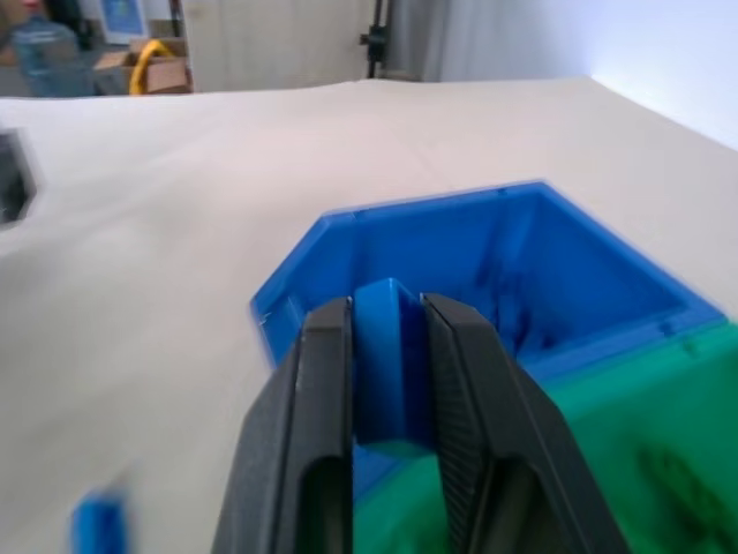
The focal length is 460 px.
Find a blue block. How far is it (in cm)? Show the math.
Position in the image: (381, 345)
Opposite edges: (391, 278), (394, 441)
Size in pixels = √((394 − 391)² + (441 − 278)²) = 163 px
Physical size ≈ 3.0 cm
Depth = focal length × physical size / size in pixels = 460 × 3.0 / 163 = 8.5 cm
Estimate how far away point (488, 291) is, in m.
0.297
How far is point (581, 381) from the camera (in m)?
0.161
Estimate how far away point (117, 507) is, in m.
0.198
